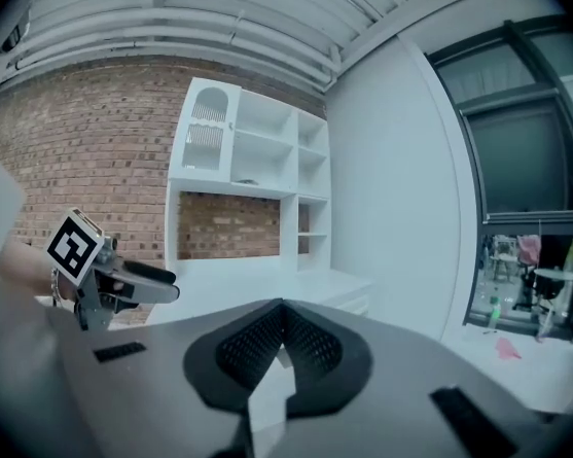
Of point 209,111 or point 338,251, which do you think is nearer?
point 209,111

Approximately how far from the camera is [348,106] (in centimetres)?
117.7

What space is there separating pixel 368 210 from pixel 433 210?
45.1 centimetres

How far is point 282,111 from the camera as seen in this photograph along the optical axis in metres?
0.940

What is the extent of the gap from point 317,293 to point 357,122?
137.3 cm

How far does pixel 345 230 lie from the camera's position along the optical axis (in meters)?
1.268

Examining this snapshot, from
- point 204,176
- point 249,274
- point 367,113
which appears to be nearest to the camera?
point 204,176

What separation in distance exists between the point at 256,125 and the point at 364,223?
111.1 cm

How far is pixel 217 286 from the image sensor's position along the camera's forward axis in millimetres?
700

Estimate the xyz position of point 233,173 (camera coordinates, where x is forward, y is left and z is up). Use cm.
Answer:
(97.0, 35.6, 36.8)

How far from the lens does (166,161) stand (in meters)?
0.810

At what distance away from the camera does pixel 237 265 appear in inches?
38.47

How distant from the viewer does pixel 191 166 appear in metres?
0.767

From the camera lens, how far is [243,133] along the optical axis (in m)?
0.767

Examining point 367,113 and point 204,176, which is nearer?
point 204,176

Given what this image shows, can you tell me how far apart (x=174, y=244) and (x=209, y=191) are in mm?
374

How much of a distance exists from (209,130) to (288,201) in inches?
24.65

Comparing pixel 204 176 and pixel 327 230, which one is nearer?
pixel 204 176

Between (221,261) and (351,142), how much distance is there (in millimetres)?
1396

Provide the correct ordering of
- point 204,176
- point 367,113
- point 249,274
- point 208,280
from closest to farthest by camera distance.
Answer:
point 204,176 → point 208,280 → point 249,274 → point 367,113

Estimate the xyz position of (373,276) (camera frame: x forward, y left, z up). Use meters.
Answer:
(1.029, -0.641, -0.351)

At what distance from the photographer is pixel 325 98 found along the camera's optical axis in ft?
4.639

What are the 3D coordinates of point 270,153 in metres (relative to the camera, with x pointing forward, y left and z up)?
(1.020, 0.117, 0.526)
